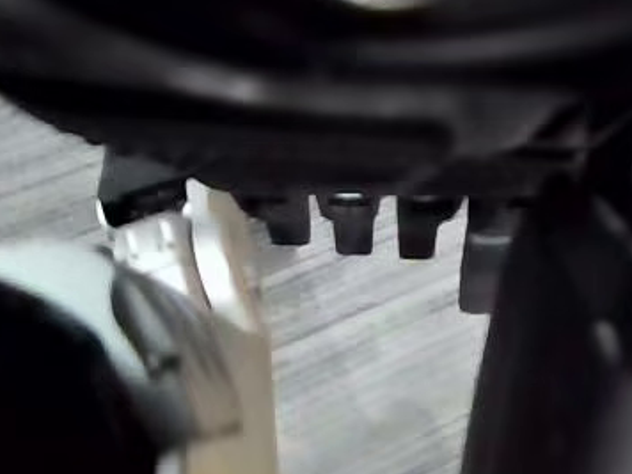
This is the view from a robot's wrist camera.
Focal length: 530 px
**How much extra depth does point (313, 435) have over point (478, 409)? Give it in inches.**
Approximately 22.4 in.

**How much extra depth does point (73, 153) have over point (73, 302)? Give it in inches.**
Approximately 17.6 in.

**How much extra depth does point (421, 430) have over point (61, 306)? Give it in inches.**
Approximately 21.0 in.

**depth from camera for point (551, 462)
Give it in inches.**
Approximately 1.7 in.

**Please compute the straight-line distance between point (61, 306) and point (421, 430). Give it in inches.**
Approximately 23.9 in.

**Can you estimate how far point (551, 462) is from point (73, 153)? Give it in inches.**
Approximately 22.4 in.

